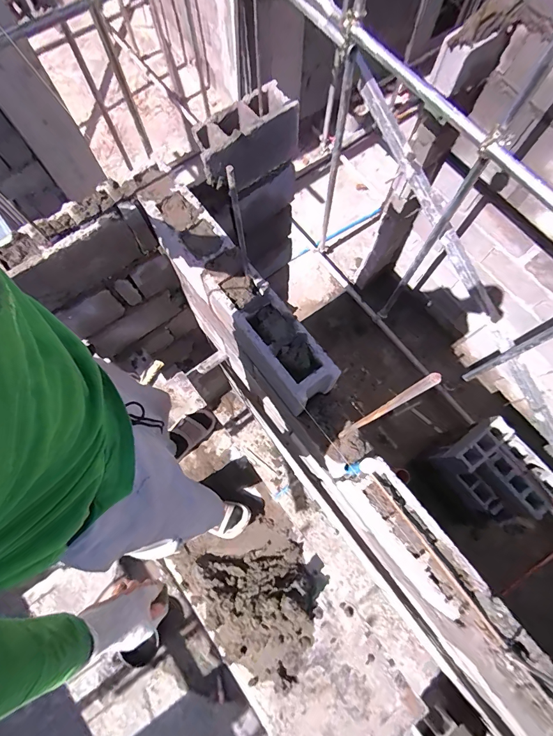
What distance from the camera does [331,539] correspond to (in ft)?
8.043

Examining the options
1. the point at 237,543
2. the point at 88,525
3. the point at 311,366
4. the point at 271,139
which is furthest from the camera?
the point at 237,543

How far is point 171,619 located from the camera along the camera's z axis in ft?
7.587

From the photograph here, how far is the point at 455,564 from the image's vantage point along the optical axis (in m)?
0.892

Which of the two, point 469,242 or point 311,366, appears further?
point 469,242

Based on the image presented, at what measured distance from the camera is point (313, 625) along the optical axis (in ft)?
3.705

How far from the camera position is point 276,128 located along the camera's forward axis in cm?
107.9

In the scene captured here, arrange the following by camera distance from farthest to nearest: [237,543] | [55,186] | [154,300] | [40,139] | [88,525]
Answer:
[55,186], [40,139], [154,300], [237,543], [88,525]

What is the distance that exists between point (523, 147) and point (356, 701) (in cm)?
214.4

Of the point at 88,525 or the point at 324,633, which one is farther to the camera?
the point at 324,633

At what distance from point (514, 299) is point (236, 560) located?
6.471ft

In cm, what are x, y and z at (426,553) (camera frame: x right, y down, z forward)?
(36.7, 45.6, 88.8)

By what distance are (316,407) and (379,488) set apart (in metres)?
0.268

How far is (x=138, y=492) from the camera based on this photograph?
1.748 feet

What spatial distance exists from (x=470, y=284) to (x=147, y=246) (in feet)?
5.603

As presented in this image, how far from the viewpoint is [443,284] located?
97.56 inches

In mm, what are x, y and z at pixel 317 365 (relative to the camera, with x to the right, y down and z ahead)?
(96, -5, 841)

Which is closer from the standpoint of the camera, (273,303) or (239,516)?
(273,303)

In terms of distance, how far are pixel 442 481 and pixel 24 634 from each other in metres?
2.517

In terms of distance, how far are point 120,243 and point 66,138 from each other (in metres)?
1.527

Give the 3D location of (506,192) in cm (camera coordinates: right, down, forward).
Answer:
(109.6, -83.7, 172.5)

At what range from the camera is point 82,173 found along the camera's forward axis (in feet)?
6.938

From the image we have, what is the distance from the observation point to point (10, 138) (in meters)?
1.945
